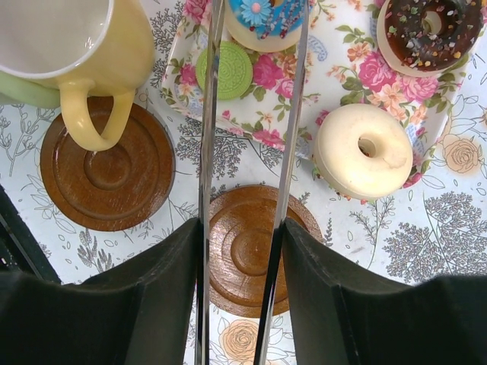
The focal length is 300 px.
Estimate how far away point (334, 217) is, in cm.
24.7
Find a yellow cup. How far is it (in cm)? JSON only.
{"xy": [102, 53], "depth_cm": 15.0}
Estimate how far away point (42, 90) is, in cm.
17.1
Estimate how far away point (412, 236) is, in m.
0.25
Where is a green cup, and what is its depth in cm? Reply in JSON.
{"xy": [17, 90], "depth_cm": 16.3}
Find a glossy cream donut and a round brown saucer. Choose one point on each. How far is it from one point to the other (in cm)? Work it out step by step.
Glossy cream donut: at (355, 128), depth ≈ 19.9 cm
Round brown saucer: at (107, 190), depth ≈ 24.4 cm
Offset across the image ≈ 19.1 cm
Depth offset = 24.4 - 19.9 = 4.5 cm
Straight-line distance = sqrt(offset across the image^2 + depth offset^2) = sqrt(19.1^2 + 4.5^2) = 19.6 cm
